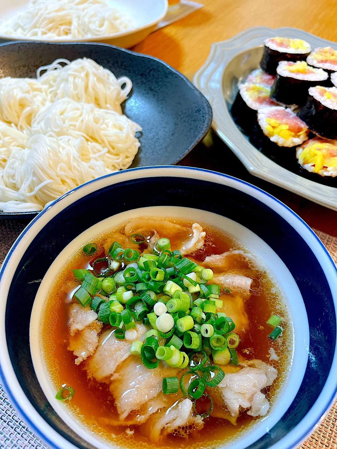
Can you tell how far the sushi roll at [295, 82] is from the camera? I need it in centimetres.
34.5 cm.
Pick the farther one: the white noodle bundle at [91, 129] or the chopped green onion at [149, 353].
The white noodle bundle.
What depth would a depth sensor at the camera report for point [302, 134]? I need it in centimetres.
31.9 cm.
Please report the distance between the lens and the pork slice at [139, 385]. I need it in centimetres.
20.1 cm.
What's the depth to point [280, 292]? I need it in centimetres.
22.6 cm.
